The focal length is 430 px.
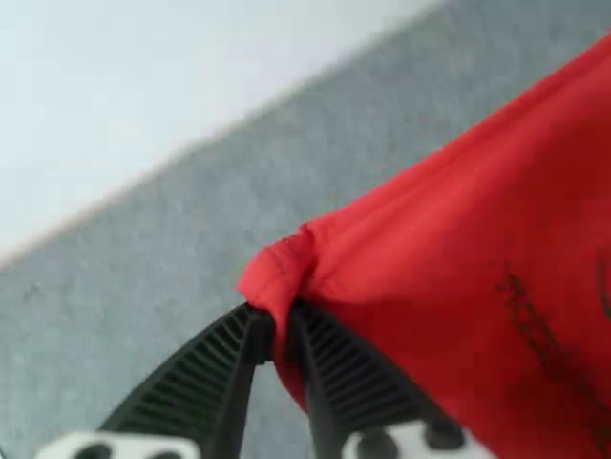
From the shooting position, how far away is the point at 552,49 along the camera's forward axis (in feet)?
0.913

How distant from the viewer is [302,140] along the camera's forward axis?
337 mm

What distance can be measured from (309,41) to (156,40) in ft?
0.372

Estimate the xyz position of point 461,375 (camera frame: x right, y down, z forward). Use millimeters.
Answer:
(52, 48, 143)

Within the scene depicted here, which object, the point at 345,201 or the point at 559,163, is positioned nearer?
the point at 559,163

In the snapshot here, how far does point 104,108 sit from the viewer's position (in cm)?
33.3

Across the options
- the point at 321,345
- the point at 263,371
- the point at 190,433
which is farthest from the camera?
the point at 263,371

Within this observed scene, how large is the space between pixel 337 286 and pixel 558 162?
86 millimetres

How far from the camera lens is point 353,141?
1.029 feet

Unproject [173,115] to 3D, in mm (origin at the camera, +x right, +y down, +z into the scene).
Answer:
(-107, -94, 354)

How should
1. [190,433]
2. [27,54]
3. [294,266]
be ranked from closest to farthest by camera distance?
[190,433], [294,266], [27,54]

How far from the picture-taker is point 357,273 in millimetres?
143

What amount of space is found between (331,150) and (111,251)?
0.209 meters

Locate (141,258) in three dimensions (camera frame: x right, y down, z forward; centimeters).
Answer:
(-13.2, 2.3, 35.1)

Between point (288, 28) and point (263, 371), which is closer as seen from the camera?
point (263, 371)

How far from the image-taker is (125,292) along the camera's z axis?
0.340 m

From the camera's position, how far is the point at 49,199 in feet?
1.271

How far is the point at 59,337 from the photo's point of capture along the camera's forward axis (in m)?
0.347

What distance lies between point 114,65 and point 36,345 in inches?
9.15

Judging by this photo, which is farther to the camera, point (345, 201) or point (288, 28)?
point (288, 28)

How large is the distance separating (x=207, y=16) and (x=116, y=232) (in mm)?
197

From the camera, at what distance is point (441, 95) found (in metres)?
0.299

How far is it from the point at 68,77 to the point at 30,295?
20.3 cm
